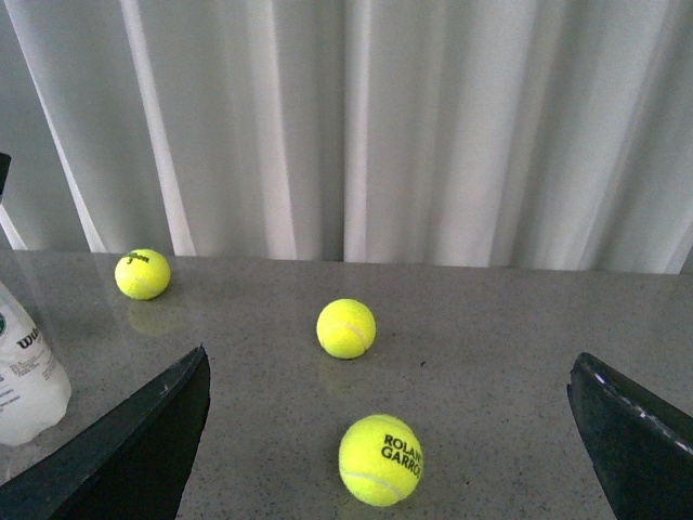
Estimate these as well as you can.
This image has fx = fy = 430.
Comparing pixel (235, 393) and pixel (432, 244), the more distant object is pixel (432, 244).
